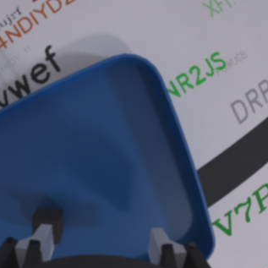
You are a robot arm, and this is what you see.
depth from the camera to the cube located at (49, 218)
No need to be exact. I'd estimate 152 millimeters.
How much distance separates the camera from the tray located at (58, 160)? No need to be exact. I'd estimate 165 millimeters.
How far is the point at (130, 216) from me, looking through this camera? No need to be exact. Its depth is about 178 millimeters.
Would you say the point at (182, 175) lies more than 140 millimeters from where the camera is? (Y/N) Y
